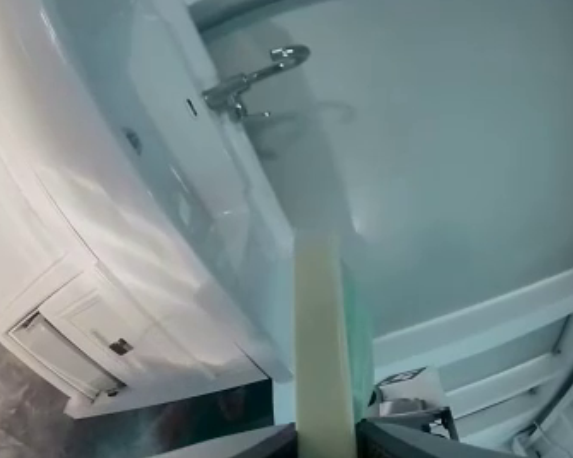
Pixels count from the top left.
From the camera's point of view, which is nearer: the point at (313, 105) or the point at (342, 395)?
=> point at (342, 395)
What's the camera depth reading for the point at (281, 376), in cm? Leave out the unit.
=> 44.4
Distance of the point at (313, 105) relative to the point at (281, 376), in cm? Leave out the unit.
=> 77.4
Find the depth of the point at (308, 446). [cm] Leave out the unit.
=> 7.4
what is distance of the point at (520, 426) to the camera
[cm] Leave out the unit.
=> 173.7
Please report the distance between the lens and the point at (242, 140). [cm] Leave out the unit.
=> 69.2
Let me know the depth of the point at (560, 371). [cm] Leave out the unit.
=> 125.8
